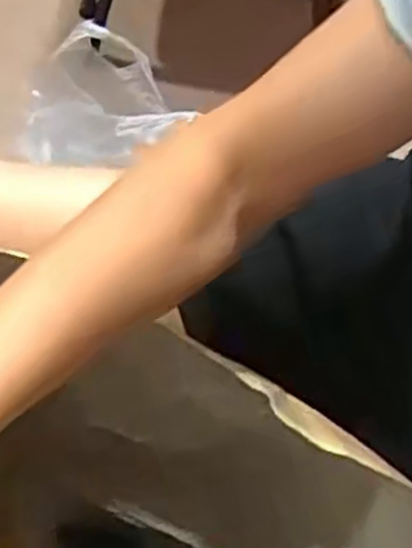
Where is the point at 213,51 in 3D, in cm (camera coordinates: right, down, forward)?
(1.1, -32.2, 113.0)

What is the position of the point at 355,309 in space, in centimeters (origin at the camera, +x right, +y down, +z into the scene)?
(8.6, 1.9, 48.4)

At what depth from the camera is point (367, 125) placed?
35.2cm

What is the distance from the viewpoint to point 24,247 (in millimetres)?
466

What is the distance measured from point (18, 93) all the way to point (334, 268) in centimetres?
88.3

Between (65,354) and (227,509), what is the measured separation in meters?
0.31

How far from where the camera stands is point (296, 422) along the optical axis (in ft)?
1.37

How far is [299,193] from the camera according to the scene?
14.54 inches

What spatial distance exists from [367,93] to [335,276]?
156mm

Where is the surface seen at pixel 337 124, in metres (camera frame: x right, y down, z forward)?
(0.057, -0.066, 0.353)

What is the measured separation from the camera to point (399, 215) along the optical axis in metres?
0.47

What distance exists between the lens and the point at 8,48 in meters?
1.20

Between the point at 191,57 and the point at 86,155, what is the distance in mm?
299

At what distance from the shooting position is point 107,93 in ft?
3.52

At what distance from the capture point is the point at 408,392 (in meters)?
0.47

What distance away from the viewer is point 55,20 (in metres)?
1.30
